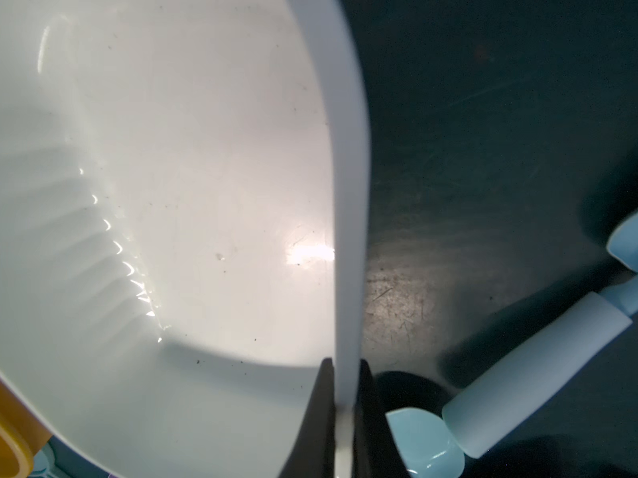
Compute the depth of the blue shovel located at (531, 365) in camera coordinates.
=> 13.1 centimeters.
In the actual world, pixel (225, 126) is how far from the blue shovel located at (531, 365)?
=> 18.0 centimeters.
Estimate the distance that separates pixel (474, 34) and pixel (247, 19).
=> 8.6 centimeters.
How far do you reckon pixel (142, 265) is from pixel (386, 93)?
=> 16.1 centimeters.
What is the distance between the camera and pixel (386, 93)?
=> 11.1 centimeters.
